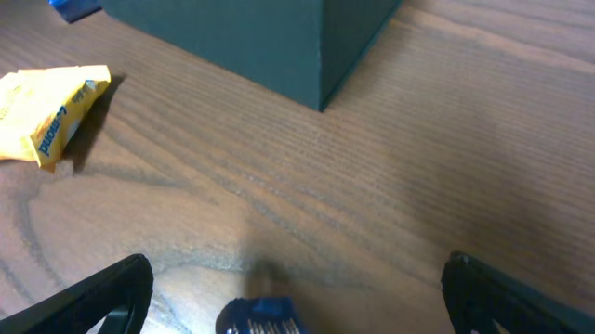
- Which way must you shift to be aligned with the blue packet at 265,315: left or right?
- Left
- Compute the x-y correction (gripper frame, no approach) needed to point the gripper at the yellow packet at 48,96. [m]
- 0.145 m to the left and 0.035 m up
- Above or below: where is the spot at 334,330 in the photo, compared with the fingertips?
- Below
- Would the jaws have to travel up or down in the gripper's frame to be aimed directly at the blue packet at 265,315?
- Down
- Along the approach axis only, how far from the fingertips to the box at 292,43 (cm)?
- 9.2 cm
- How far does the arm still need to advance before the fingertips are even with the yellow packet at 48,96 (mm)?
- 103 mm
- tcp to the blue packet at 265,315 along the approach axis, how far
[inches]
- 0.5 in
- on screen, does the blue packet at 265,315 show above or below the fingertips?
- Below
